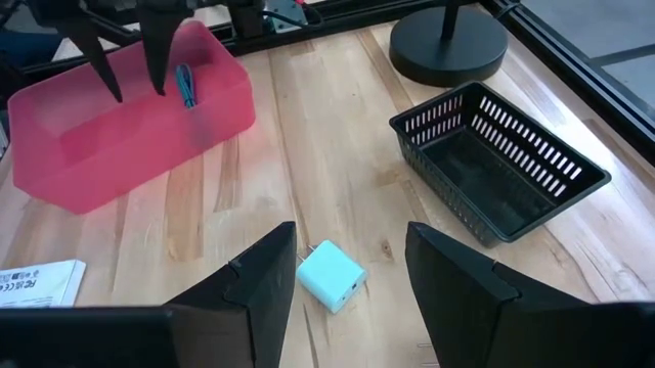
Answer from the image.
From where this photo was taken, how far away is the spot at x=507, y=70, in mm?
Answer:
429
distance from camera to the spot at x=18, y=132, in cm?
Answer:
36.8
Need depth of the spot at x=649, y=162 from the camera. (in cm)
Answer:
32.5
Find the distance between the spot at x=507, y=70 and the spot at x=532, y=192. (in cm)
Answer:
19.4
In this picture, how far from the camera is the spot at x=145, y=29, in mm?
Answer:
267
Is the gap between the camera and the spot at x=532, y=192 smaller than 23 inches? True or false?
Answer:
True.
